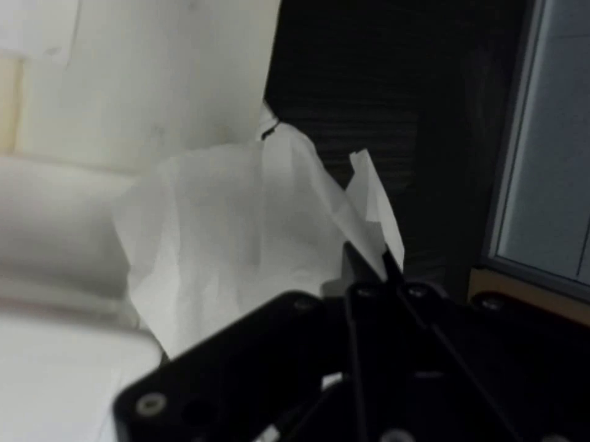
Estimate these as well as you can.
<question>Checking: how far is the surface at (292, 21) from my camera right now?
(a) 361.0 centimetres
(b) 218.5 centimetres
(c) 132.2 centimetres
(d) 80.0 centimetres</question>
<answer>c</answer>
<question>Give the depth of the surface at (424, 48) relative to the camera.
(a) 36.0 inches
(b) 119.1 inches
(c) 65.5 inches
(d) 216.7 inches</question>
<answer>c</answer>
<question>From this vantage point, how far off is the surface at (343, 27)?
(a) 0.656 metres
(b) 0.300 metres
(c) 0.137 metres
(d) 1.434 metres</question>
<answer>d</answer>
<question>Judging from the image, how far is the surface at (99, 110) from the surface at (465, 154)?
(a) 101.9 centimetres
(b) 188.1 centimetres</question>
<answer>b</answer>
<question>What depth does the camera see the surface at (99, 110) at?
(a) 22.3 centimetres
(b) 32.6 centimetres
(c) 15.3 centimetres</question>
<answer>b</answer>
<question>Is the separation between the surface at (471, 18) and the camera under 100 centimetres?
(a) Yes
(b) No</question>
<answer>b</answer>
